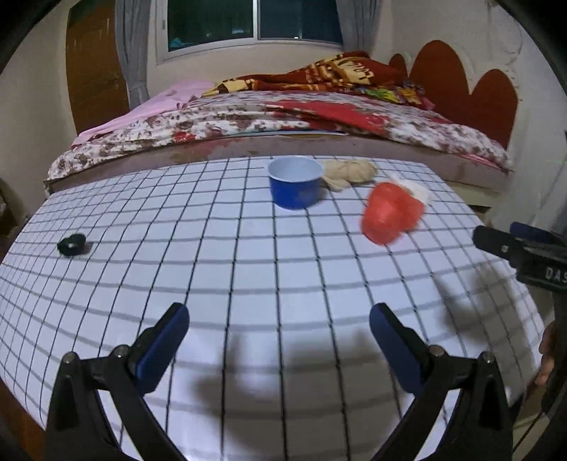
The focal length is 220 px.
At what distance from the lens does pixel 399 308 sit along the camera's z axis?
18.1cm

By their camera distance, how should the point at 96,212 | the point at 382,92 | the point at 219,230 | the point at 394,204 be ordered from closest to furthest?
the point at 394,204 < the point at 219,230 < the point at 96,212 < the point at 382,92

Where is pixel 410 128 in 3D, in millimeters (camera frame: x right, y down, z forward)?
(378, -322, 467)

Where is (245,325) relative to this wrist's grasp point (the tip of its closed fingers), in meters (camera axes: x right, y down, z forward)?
(-0.027, 0.038, 0.048)

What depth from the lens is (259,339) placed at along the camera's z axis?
0.169 meters

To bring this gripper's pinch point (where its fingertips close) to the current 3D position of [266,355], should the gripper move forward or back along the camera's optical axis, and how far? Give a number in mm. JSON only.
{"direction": "forward", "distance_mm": 28}

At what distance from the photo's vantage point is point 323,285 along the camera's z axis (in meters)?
0.208

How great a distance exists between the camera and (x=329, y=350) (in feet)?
0.523

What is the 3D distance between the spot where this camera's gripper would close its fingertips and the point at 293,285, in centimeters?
8.0

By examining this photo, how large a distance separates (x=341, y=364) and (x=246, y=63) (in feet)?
6.501

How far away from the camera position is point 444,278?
199 millimetres

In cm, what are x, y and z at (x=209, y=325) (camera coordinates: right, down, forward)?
(-6.0, 7.4, 17.7)

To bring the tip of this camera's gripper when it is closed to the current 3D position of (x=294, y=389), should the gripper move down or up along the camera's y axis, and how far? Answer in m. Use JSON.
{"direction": "down", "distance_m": 0.077}

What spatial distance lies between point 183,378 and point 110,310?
0.118m

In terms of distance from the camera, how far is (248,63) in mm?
1328

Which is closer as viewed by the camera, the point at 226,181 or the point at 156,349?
the point at 156,349

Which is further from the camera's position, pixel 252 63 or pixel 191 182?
pixel 252 63

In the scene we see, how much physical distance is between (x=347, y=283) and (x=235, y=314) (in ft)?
0.369

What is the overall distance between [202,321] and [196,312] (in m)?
0.012

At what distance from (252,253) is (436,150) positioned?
62.8 centimetres

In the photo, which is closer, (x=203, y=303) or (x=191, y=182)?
(x=203, y=303)

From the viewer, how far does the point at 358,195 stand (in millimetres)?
321

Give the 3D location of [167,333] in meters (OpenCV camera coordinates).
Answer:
(-0.048, 0.040, 0.081)

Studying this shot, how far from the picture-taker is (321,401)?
128 millimetres

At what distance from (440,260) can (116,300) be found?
1.279 feet

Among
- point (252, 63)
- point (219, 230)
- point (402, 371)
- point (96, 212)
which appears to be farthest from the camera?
point (252, 63)

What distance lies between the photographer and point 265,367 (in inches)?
5.92
